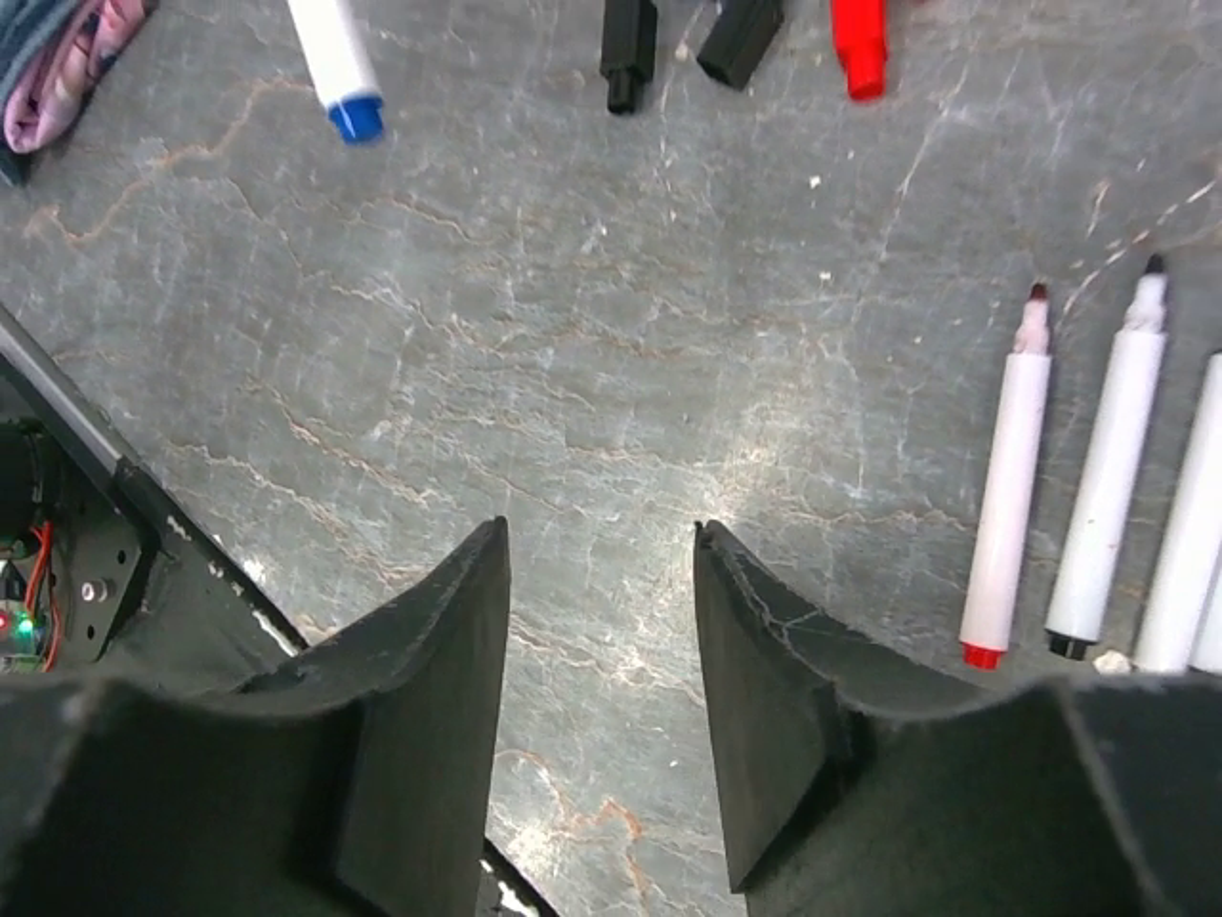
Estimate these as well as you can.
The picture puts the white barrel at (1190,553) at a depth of 148 millimeters.
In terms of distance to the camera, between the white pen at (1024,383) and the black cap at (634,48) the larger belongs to the black cap.
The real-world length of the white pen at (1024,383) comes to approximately 87 millimeters.
